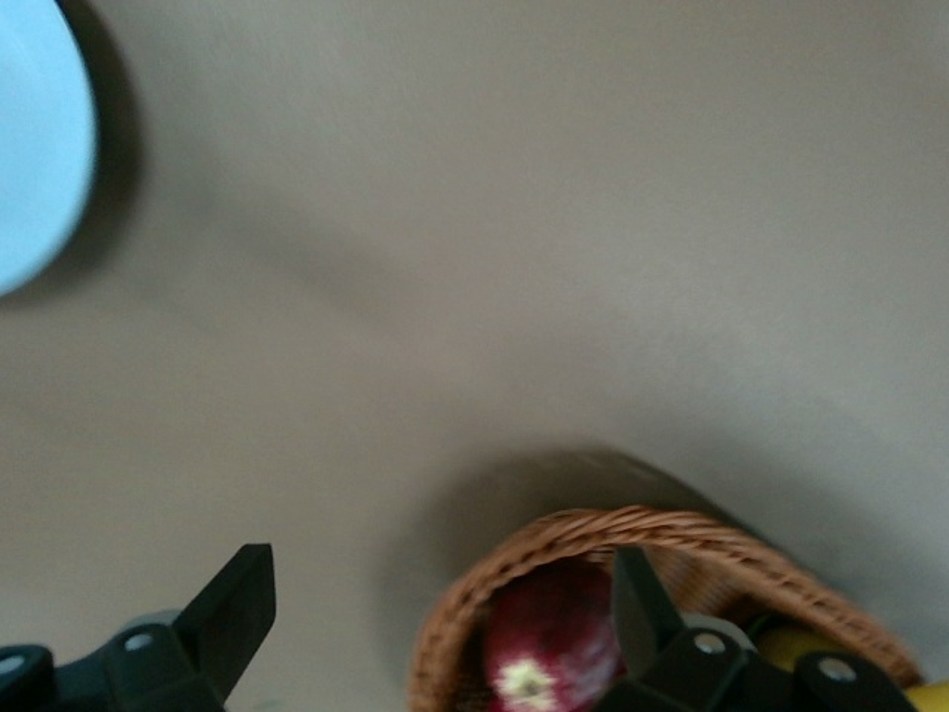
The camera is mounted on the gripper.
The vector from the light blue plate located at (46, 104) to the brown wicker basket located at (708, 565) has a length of 44 centimeters.
